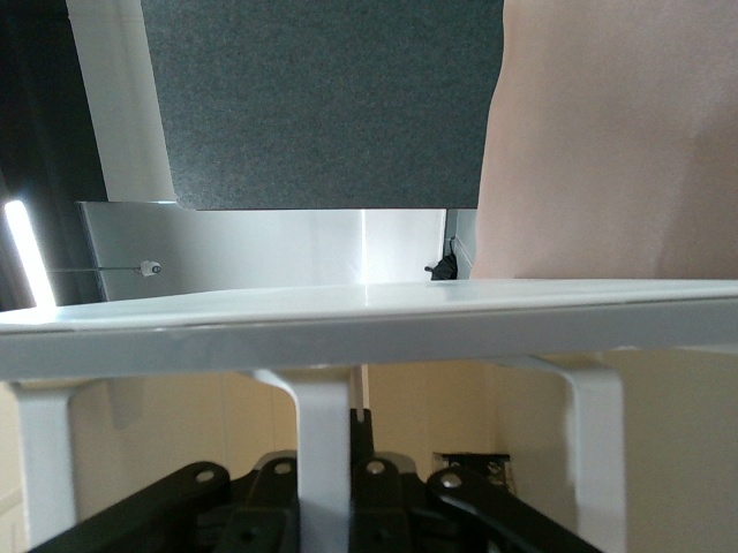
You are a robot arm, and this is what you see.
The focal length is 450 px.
the spot at pixel (151,464) compared to the spot at pixel (652,293), nearer: The spot at pixel (652,293).
the white ledge at (369,315) distance from lens: 0.099 meters.
depth reading for the spot at pixel (20,398): 0.104 meters.
the white ledge at (369,315) to the spot at pixel (383,339) dist: 0.006 meters.
range offset the spot at pixel (678,118) behind the spot at pixel (396,517): 0.116 meters.
depth to the spot at pixel (383,339): 0.099 meters.
line length the spot at pixel (652,293) to the spot at pixel (20,398): 0.151 meters.
